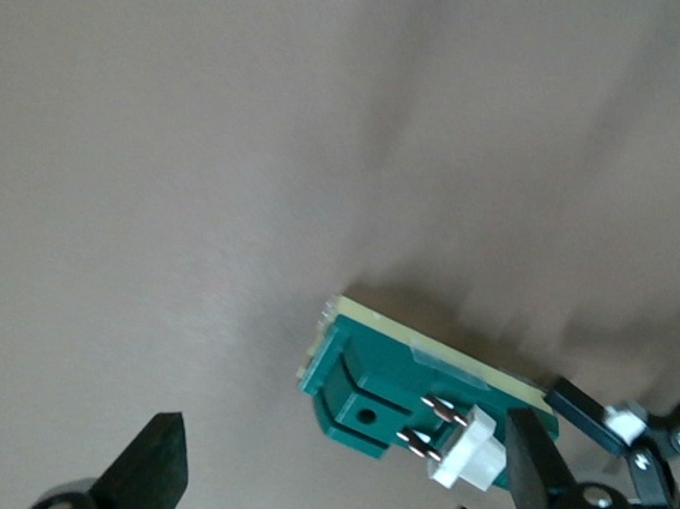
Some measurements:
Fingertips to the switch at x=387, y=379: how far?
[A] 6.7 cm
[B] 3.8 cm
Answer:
[A]
